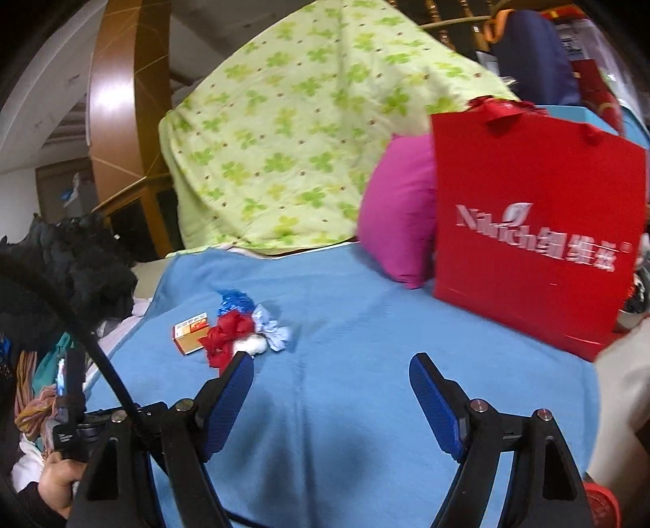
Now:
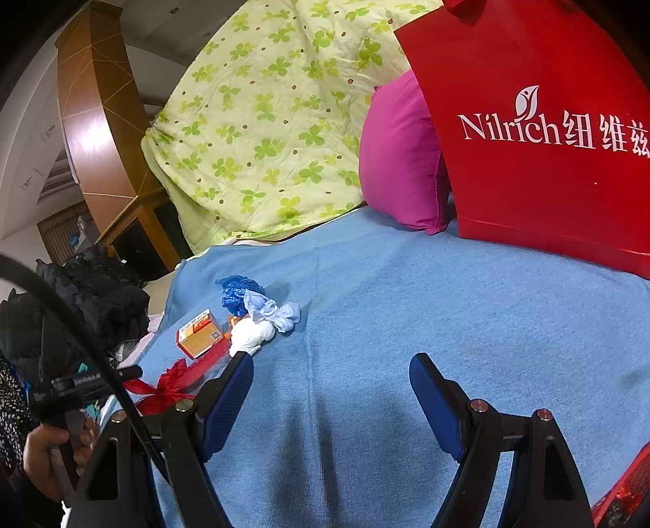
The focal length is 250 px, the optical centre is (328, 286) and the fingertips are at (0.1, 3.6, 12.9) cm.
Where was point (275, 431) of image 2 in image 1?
[262, 440]
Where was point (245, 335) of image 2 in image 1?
[240, 345]
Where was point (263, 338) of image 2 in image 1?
[257, 351]
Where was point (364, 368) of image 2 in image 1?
[344, 392]
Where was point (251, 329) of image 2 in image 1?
[246, 341]
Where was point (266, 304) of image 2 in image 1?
[267, 325]
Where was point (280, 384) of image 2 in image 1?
[268, 396]
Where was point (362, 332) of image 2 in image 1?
[343, 362]
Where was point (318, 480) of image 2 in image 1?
[302, 487]
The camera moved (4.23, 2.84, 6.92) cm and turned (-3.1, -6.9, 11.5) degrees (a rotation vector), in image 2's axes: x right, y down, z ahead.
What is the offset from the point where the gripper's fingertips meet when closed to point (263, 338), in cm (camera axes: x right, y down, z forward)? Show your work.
In image 1: (257, 351)
Lens distortion: small
Corrected for the turn = (257, 351) rotated by (3.1, 6.9, -11.5) degrees = (302, 345)
Disparity in x = 302 - 263 = 39 px
Pixels from centre = 302 - 328 = -26 px
Depth = (focal length · move right - pixels from centre · move ahead) / disparity = (250 · 4.23 - (-26) · 6.92) / 39 = (1057.5 - (-179.92)) / 39 = 1237.42 / 39 = 31.7 cm
Right of the camera ≈ -8.6 cm
Down from the camera ≈ 6.8 cm
From the fingertips = (right, down, depth) - fingertips = (-8.6, 6.8, 31.7) - (0.1, 3.6, 12.9) = (-8.7, 3.2, 18.8) cm
Between the fingers? no
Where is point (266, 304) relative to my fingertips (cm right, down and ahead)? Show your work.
In image 1: (267, 325)
Lens distortion: small
Corrected for the turn = (267, 325) rotated by (3.1, 6.9, -11.5) degrees = (306, 319)
Disparity in x = 306 - 266 = 40 px
Pixels from centre = 306 - 328 = -22 px
Depth = (focal length · move right - pixels from centre · move ahead) / disparity = (250 · 4.23 - (-22) · 6.92) / 40 = (1057.5 - (-152.24)) / 40 = 1209.74 / 40 = 30.2 cm
Right of the camera ≈ -7.7 cm
Down from the camera ≈ 2.2 cm
From the fingertips = (right, down, depth) - fingertips = (-7.7, 2.2, 30.2) - (0.1, 3.6, 12.9) = (-7.8, -1.4, 17.3) cm
Between the fingers? no
